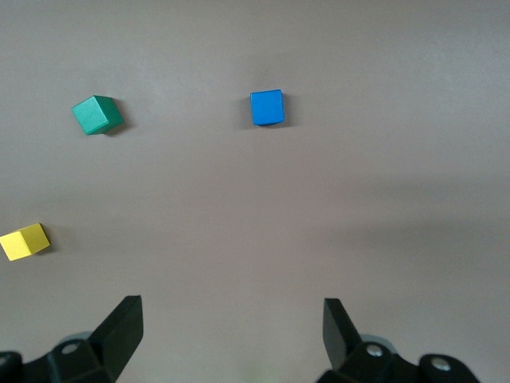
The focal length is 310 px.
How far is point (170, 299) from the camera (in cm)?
62.5
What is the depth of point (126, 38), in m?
0.520
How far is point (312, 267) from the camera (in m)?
0.585
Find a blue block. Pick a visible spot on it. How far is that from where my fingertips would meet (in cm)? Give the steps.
Where the fingertips would meet: pixel (236, 305), depth ≈ 16.4 cm
Blue block: pixel (268, 101), depth ≈ 47.9 cm
Ahead = object depth − fingertip depth = 47.9 − 16.4 = 31.5 cm
Right of the fingertips ≈ 2.8 cm
Down from the fingertips ≈ -20.1 cm
Distance = √(ahead² + right² + down²) = √(31.5² + 2.8² + (-20.1)²) = 37.5 cm
